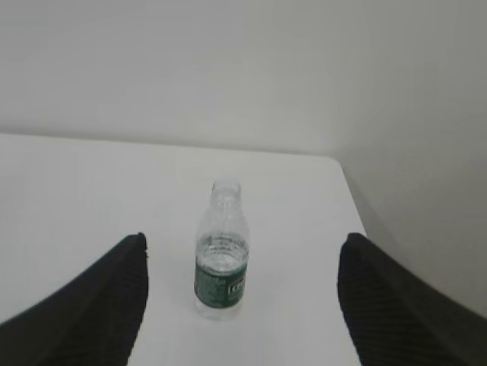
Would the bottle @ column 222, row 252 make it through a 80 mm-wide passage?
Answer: yep
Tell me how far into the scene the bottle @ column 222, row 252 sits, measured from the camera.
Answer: roughly 0.396 m
